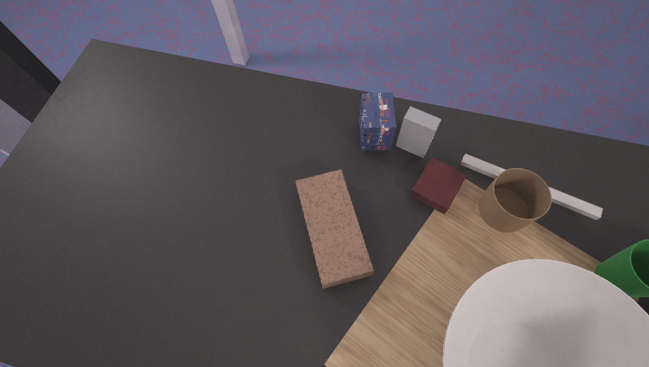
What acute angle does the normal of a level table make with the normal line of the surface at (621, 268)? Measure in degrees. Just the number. 84
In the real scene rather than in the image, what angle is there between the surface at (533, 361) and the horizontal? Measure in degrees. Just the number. 0
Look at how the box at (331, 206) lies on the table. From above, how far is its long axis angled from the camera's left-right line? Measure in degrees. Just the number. 75
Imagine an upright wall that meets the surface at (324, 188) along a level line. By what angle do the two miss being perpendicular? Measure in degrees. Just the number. 0
